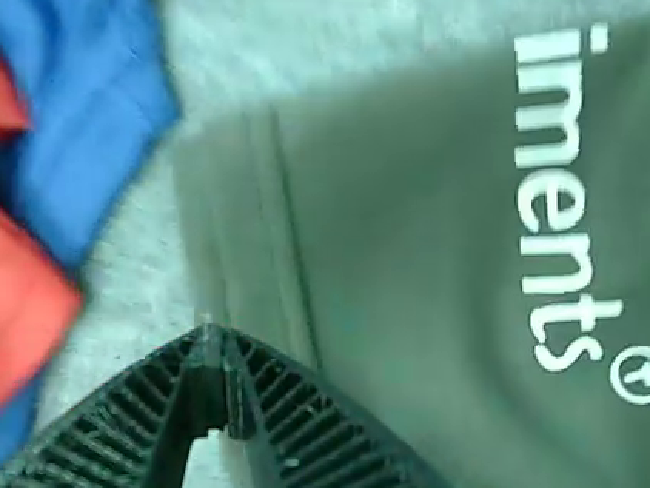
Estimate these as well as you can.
Guess how far the blue shirt at x=22, y=5 is from the lens. (in millimeters)
Approx. 154 mm
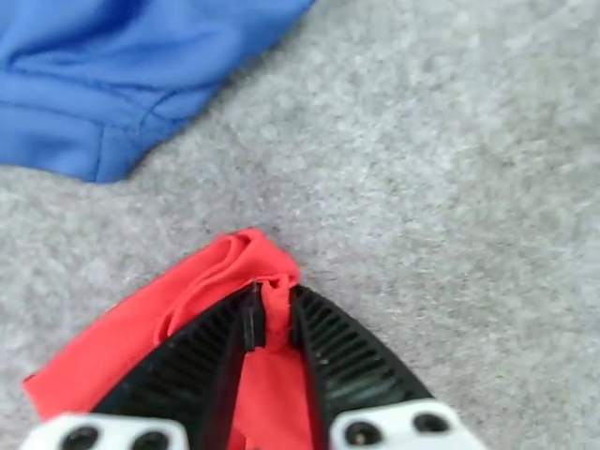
Guess how far the blue shirt at x=123, y=66 is from the lens. (in millimeters)
Approx. 86 mm
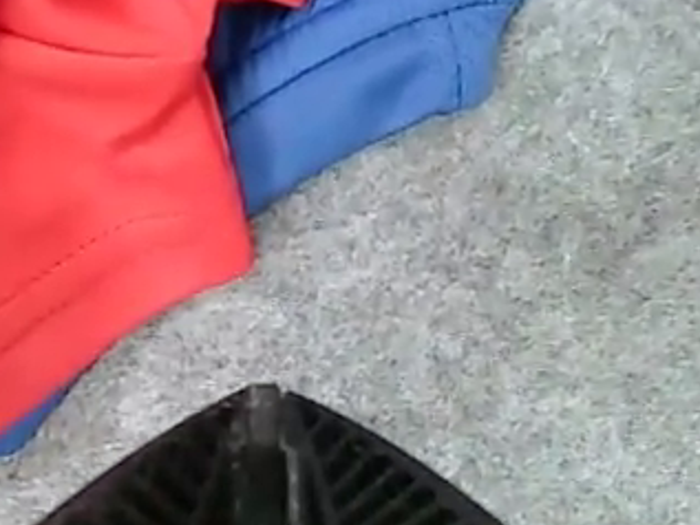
Guess how far pixel x=431, y=243 is from the lens. (in millimeters)
Approx. 181 mm
